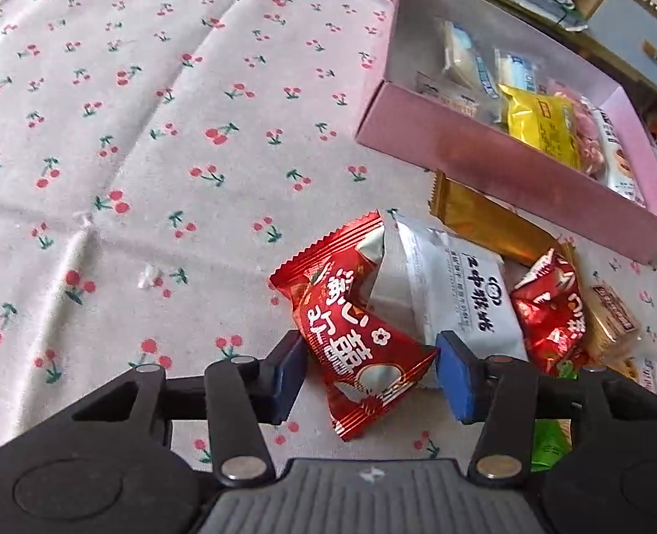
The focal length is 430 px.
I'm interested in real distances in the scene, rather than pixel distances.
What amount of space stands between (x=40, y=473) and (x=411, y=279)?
16.1cm

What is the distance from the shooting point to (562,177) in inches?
8.60

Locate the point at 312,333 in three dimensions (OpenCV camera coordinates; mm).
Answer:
(-6, 23, 149)

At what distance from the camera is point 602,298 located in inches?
8.04

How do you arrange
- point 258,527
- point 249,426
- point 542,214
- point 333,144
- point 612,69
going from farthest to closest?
point 612,69
point 542,214
point 333,144
point 249,426
point 258,527

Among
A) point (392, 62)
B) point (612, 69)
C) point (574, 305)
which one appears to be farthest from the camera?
point (612, 69)

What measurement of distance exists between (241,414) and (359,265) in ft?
0.29

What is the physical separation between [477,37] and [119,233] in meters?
0.33

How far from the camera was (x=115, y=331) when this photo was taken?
151 mm

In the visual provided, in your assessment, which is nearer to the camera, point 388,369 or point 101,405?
point 101,405

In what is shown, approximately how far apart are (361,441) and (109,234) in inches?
5.20

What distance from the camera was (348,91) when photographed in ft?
0.83

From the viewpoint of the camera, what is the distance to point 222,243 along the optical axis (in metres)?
0.18

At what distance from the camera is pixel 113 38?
0.731 feet

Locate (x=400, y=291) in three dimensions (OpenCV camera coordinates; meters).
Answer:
(0.032, 0.011, 0.193)

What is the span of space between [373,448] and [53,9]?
1.107 ft

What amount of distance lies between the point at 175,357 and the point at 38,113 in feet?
0.51

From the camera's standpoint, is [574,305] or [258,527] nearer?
[258,527]

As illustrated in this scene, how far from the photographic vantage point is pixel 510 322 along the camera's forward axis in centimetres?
18.5

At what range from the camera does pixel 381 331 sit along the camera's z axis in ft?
0.48

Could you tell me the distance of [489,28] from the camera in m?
0.32

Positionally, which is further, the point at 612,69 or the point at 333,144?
the point at 612,69

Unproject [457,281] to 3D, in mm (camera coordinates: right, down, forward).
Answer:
(57, 7, 187)
